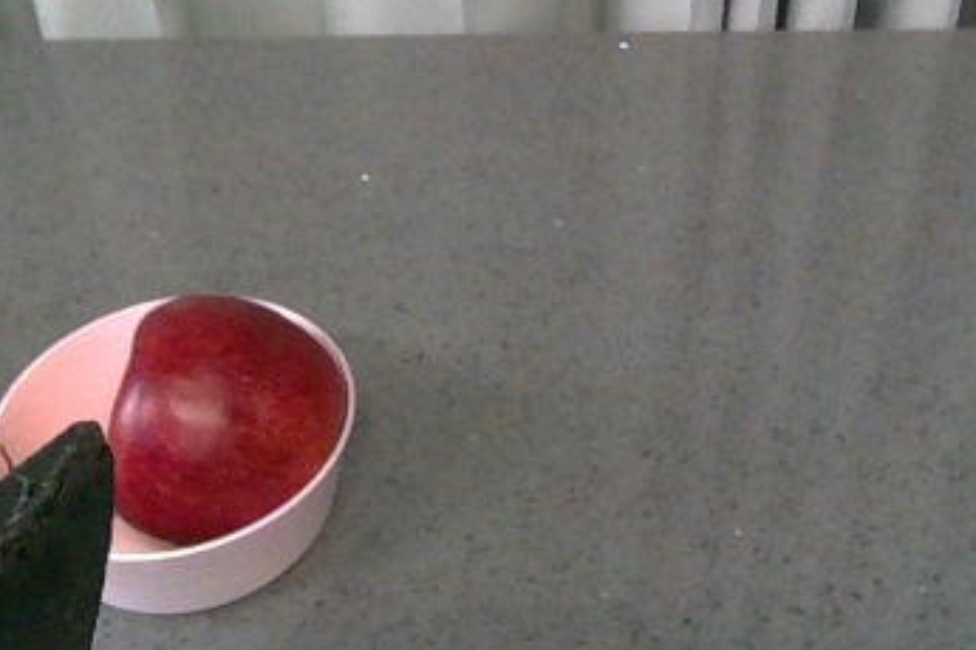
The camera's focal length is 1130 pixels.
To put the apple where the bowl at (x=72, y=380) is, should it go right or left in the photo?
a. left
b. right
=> a.
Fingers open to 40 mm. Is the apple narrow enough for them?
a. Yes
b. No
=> b.
